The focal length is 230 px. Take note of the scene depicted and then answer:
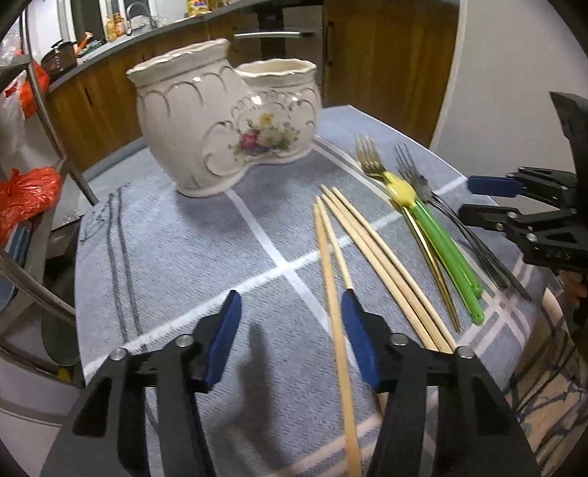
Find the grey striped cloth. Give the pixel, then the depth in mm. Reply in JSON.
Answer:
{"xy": [178, 256], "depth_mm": 166}

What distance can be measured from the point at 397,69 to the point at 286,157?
0.428 m

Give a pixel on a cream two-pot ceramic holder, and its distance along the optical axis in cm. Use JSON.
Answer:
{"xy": [224, 115], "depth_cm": 15.1}

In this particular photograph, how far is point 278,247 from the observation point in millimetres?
170

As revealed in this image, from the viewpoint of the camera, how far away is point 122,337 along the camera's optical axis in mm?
123

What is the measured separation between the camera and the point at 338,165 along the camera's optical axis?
0.229 meters

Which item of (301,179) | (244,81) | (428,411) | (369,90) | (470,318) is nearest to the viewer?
(428,411)

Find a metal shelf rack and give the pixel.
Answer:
[38,104]

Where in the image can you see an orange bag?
[19, 199]

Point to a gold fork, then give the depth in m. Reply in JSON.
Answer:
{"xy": [369, 157], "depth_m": 0.230}

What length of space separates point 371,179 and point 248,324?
17.2 cm

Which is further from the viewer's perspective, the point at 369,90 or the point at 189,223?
the point at 369,90

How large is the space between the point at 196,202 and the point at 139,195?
79 millimetres

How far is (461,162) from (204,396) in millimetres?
458

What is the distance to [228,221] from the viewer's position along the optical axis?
0.186m

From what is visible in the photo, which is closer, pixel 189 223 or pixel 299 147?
pixel 189 223

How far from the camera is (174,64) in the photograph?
106 millimetres

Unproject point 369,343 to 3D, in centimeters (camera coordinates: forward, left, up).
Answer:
(7.7, -2.8, -3.9)

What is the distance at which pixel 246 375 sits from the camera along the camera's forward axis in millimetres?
116

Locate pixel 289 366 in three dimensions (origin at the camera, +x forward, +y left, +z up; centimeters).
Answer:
(11.9, 0.2, -7.3)

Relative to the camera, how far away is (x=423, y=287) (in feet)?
0.476

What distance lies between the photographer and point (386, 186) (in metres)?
0.205
